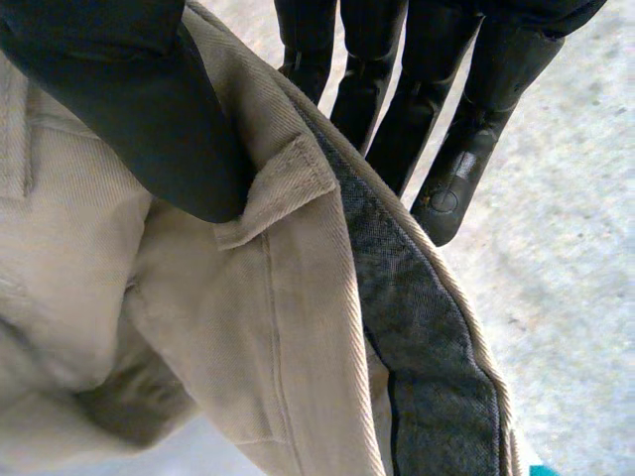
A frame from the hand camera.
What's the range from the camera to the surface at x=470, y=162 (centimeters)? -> About 11.9 centimeters.
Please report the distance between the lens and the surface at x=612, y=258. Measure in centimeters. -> About 55.5 centimeters.
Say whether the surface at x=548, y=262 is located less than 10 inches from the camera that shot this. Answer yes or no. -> No.
